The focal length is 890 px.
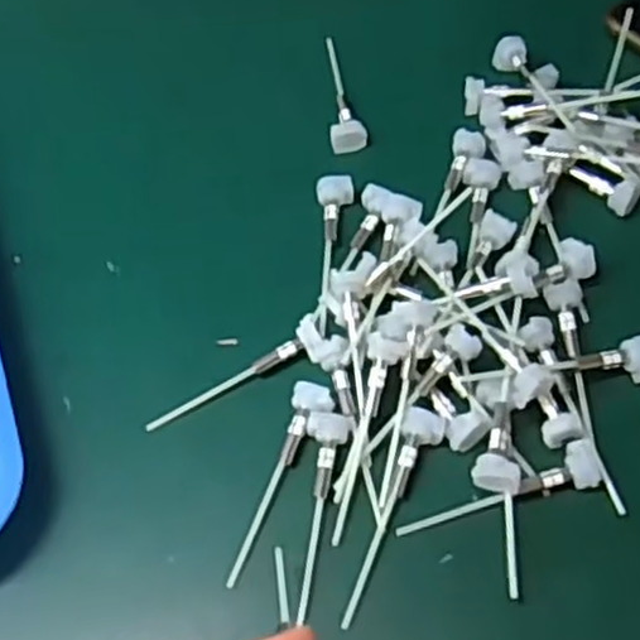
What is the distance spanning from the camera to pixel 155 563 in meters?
0.378

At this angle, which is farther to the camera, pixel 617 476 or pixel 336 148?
pixel 336 148

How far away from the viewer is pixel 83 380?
41.9 centimetres

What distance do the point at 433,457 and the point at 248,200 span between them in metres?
0.171

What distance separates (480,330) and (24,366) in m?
0.212

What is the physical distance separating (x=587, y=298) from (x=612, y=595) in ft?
0.442

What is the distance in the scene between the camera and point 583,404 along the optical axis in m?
0.391

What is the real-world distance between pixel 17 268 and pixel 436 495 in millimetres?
237

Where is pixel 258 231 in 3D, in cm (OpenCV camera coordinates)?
(-3.2, -4.6, 45.4)

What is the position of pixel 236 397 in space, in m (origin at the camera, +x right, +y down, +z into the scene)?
(-0.038, 0.034, 0.406)

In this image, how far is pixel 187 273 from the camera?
0.446 meters

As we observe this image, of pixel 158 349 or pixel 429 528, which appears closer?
pixel 429 528

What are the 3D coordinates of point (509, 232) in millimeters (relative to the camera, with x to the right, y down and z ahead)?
(92, -43, 431)

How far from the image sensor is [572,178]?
45.2cm

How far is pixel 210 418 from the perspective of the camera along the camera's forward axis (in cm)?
40.4

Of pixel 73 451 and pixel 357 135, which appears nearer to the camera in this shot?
pixel 73 451

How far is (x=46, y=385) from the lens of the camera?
0.416m

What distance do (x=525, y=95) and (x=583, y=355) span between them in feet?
0.511

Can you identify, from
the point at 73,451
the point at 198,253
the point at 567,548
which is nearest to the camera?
the point at 567,548

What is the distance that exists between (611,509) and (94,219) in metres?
0.290

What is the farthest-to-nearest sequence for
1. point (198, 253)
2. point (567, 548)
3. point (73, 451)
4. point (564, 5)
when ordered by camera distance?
point (564, 5) → point (198, 253) → point (73, 451) → point (567, 548)

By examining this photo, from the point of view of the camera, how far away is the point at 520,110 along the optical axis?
461 mm

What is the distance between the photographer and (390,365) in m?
0.389
